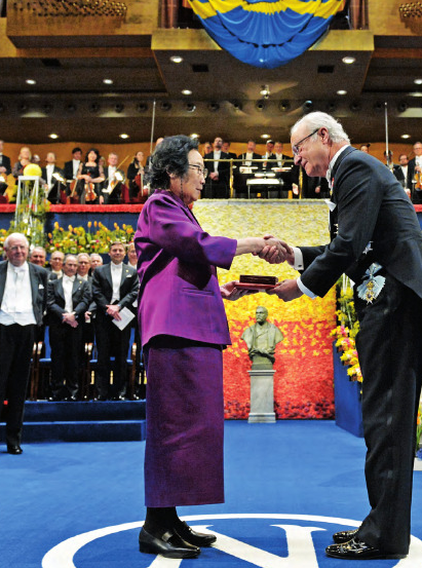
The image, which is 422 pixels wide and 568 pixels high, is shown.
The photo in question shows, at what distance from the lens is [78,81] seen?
14526mm

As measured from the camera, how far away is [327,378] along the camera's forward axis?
9243 millimetres

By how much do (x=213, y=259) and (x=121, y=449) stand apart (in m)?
3.58

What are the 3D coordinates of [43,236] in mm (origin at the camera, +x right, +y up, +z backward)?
(-2361, 666, -9666)

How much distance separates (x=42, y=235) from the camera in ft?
31.6

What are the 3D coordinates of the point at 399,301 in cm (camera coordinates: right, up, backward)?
(63, -6, -234)

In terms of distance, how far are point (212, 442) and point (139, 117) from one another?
1353cm

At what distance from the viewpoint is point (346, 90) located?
1432 centimetres

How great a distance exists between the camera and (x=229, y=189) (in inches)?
417

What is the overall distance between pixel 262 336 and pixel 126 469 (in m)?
4.82

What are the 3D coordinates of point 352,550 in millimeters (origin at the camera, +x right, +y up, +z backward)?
(453, -850, -2256)

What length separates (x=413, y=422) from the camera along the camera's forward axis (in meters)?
2.34

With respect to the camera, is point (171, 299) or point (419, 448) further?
point (419, 448)

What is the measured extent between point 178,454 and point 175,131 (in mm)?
14230

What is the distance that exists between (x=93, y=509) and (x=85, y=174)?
9037 mm

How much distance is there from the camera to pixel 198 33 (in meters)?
12.4

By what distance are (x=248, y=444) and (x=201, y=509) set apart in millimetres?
3058

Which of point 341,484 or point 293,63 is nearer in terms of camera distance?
point 341,484

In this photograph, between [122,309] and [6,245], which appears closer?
[6,245]

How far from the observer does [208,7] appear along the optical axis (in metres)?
11.8

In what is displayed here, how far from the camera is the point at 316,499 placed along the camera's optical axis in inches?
134

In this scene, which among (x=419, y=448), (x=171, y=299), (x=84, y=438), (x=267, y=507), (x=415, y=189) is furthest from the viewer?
(x=415, y=189)

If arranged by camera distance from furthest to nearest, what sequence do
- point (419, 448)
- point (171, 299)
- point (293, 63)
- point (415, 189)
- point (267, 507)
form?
1. point (293, 63)
2. point (415, 189)
3. point (419, 448)
4. point (267, 507)
5. point (171, 299)
